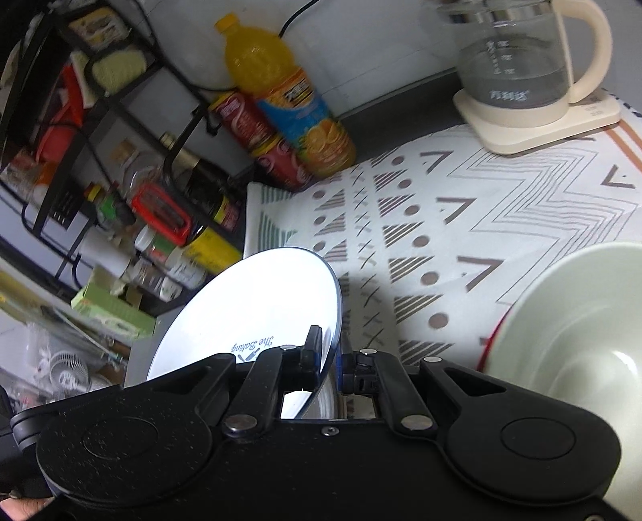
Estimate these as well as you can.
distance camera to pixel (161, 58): 29.6cm
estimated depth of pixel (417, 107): 38.6cm
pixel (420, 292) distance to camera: 25.9cm
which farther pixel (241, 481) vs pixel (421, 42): Pixel (421, 42)
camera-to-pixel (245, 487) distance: 3.9cm
